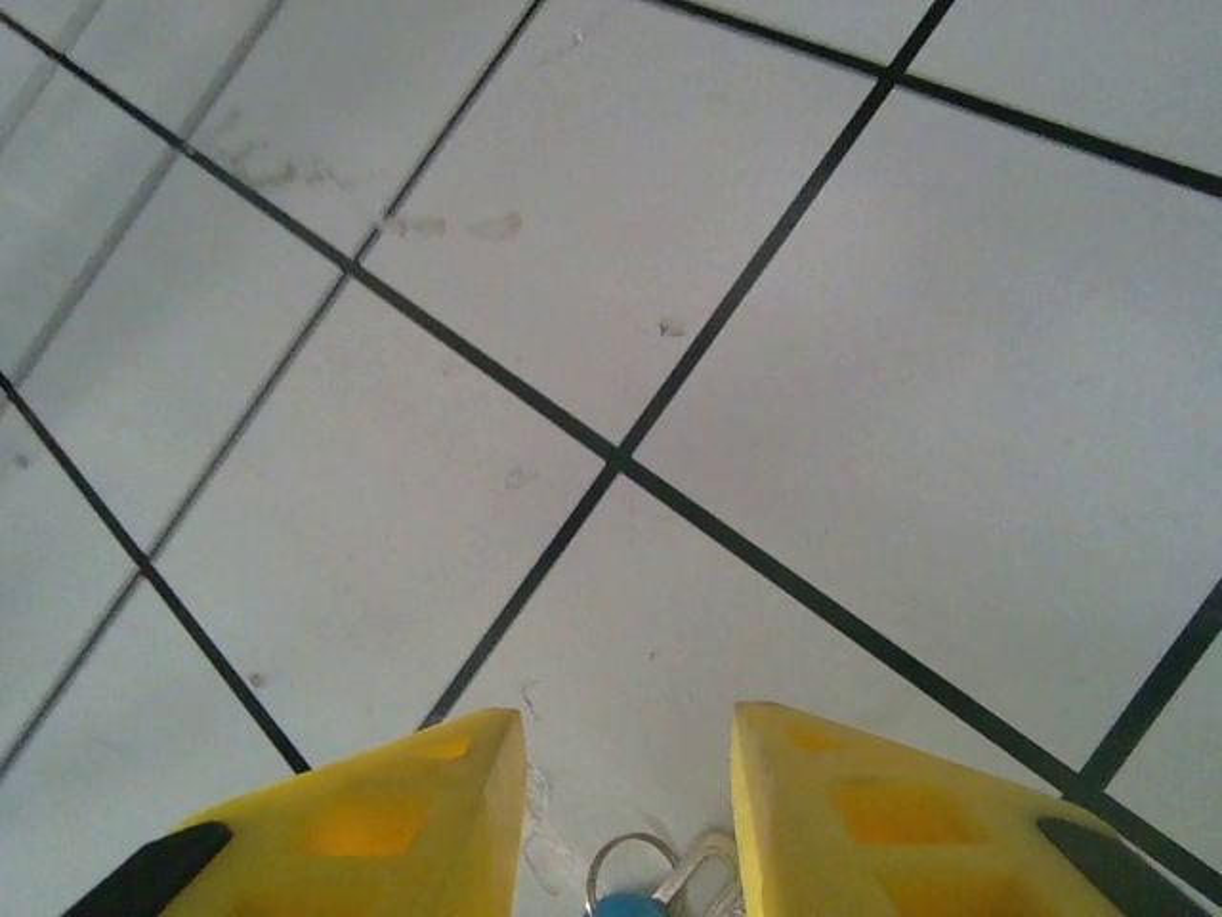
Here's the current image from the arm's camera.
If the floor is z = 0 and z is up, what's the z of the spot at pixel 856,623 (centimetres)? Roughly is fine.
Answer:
0 cm
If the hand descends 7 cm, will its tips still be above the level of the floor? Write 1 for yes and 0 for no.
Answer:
0
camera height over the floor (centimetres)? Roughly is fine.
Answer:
15 cm
